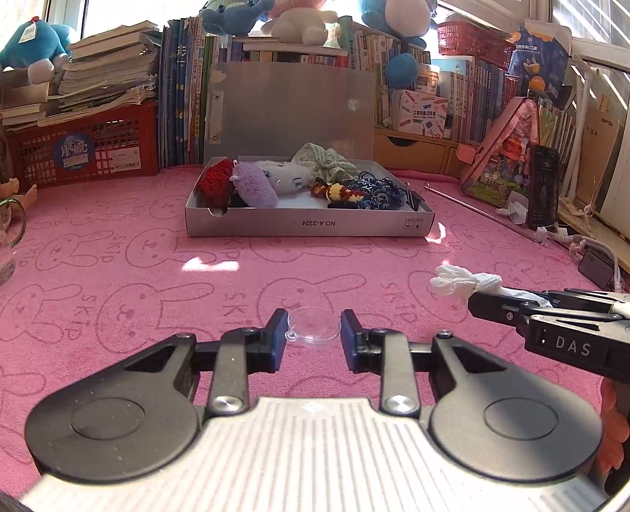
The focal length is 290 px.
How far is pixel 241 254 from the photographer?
0.295m

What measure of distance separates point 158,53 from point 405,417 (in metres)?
0.590

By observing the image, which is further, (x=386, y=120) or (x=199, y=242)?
(x=386, y=120)

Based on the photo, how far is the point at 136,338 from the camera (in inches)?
7.31

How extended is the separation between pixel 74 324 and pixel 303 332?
7.73 inches

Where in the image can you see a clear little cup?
(314, 327)

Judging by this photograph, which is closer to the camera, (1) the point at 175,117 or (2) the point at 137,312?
(2) the point at 137,312

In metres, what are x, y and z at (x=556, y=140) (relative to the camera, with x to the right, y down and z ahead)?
(0.718, -0.317, 0.610)

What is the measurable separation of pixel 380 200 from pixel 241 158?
256 mm

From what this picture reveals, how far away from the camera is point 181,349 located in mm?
82

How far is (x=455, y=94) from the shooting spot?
0.563 m

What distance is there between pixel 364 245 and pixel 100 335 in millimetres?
283

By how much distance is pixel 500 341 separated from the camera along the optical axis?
8.69 inches

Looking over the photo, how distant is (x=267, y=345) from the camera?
0.099m

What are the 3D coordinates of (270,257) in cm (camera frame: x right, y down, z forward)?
(-4.4, 1.0, 29.5)

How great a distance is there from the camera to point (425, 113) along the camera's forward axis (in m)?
0.570

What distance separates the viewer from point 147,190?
16.61 inches

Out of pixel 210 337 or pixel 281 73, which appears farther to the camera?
pixel 281 73
